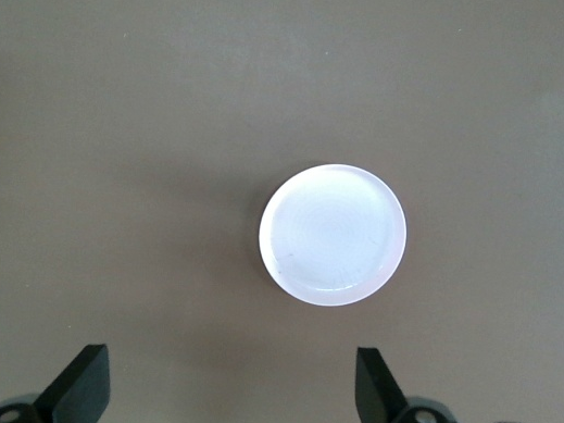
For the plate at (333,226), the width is 0.185 metres.
